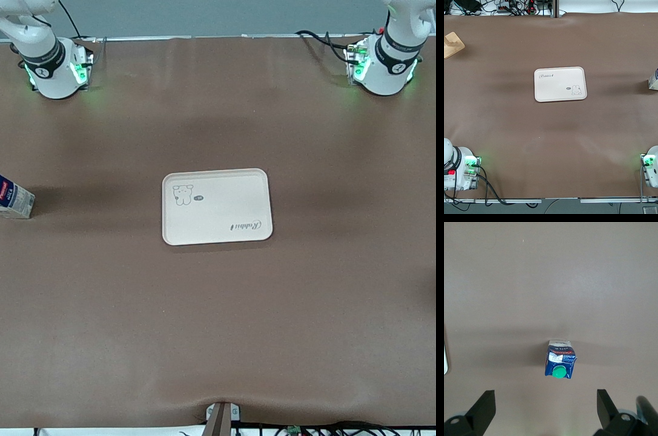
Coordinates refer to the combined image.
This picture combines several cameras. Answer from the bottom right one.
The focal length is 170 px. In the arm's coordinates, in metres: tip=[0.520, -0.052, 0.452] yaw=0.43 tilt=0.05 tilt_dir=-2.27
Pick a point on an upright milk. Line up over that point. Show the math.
Upright milk: at (560, 365)
Where the gripper would land: (559, 328)
Offset right in the picture ≈ 0.007 m
Offset up in the picture ≈ -0.064 m
Picture right, in the arm's axes = (cos(yaw), sin(yaw)) = (cos(0.43), sin(0.43)) = (0.909, 0.417)
Picture up, in the arm's axes = (-sin(yaw), cos(yaw)) = (-0.417, 0.909)
Move = offset right × picture right + offset up × picture up = 0.007 × (0.909, 0.417) + (-0.064) × (-0.417, 0.909) = (0.033, -0.055) m
New position = tip + move = (0.520, -0.052) + (0.033, -0.055) = (0.553, -0.107) m
Length of the move = √(0.033² + (-0.055)²) = 0.064 m
Already lined up (within 0.02 m)? 0.064 ≥ 0.02, so no
